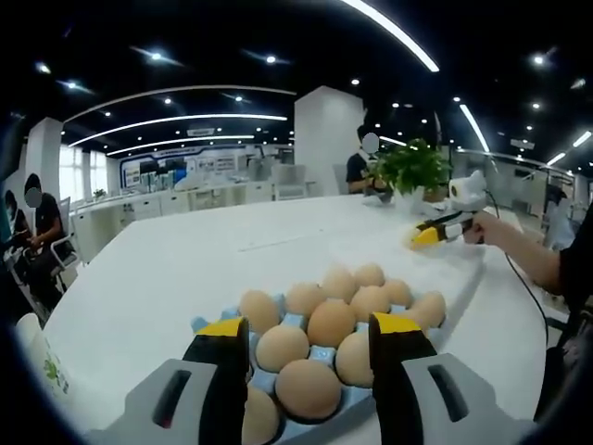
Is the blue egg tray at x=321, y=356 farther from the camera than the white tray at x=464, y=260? No
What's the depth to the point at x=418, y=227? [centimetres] Depth: 34.7 cm.
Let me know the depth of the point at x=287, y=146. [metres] Approximately 5.163 m.
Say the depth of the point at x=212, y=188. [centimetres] It's about 262.2 cm away.
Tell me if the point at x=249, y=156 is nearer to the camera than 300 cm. No
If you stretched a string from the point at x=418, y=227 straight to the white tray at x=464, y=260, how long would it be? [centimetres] The distance is about 15.6 cm.
